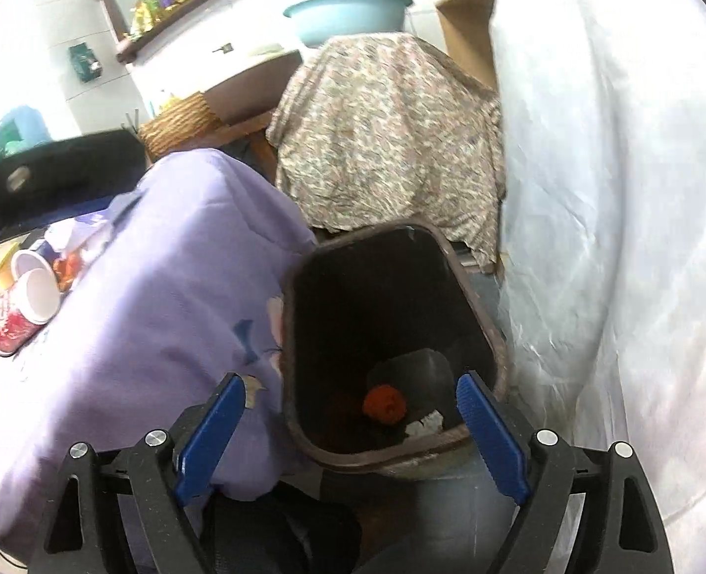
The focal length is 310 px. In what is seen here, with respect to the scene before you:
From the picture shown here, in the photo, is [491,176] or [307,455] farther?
[491,176]

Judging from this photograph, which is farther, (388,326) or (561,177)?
(388,326)

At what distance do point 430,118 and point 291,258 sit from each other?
0.465m

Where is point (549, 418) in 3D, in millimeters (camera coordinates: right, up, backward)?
(319, -211, -385)

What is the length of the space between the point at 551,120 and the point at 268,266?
383mm

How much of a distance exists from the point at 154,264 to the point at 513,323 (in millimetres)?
546

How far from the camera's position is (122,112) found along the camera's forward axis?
0.848 m

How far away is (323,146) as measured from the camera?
671mm

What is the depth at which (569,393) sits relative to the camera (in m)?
0.323

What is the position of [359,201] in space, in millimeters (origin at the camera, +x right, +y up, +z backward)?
(18, 225, -785)

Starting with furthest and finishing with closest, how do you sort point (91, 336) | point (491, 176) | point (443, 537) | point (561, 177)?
point (491, 176) > point (443, 537) > point (561, 177) > point (91, 336)

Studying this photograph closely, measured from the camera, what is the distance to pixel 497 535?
429 millimetres

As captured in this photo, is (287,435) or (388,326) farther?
(388,326)

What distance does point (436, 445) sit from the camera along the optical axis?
0.206m

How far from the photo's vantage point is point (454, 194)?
2.404ft

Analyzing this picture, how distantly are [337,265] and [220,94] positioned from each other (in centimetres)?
54.7

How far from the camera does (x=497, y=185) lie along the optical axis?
0.702 m

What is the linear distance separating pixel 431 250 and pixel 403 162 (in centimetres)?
36.8

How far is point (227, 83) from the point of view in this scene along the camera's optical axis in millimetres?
552

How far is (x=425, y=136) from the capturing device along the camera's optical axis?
63.6 cm

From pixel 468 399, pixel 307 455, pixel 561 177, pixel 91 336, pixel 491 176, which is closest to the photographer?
pixel 468 399

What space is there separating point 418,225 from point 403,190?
13.88 inches

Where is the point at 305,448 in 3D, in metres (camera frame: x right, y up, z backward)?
(-0.042, -0.142, -0.240)
